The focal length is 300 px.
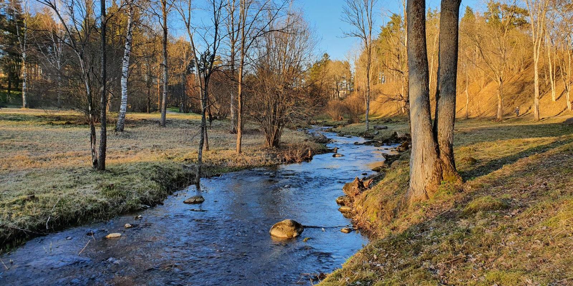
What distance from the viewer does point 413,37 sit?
6.04 meters

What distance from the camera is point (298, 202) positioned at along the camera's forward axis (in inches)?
336

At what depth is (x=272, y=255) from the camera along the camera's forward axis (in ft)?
17.8

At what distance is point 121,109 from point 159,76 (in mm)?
22408

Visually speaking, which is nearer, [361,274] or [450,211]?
[361,274]

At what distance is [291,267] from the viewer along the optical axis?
4988 mm

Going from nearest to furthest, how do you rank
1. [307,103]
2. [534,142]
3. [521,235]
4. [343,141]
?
[521,235], [534,142], [307,103], [343,141]

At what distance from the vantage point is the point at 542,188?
486 centimetres

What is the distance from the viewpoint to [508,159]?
25.8 feet

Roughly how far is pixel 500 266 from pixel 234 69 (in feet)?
37.1

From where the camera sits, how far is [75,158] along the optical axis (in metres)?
10.8

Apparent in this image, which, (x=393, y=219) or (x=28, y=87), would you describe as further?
(x=28, y=87)

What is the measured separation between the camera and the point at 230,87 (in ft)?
55.3

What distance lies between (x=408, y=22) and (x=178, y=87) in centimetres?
4687

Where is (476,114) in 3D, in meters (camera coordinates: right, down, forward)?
(21.70, -3.29, 34.53)

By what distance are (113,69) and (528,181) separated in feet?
85.3

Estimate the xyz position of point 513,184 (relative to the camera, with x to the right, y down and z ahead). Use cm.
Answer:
(412, 76, 548)

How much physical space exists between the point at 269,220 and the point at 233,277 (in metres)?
2.55

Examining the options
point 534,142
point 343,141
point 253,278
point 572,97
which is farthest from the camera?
point 572,97

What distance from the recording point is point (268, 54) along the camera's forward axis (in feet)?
49.8

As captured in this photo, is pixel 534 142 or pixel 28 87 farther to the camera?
pixel 28 87

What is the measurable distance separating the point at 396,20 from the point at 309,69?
48.0 feet

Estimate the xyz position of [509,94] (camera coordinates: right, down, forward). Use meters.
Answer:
(24.59, -5.39, 33.34)
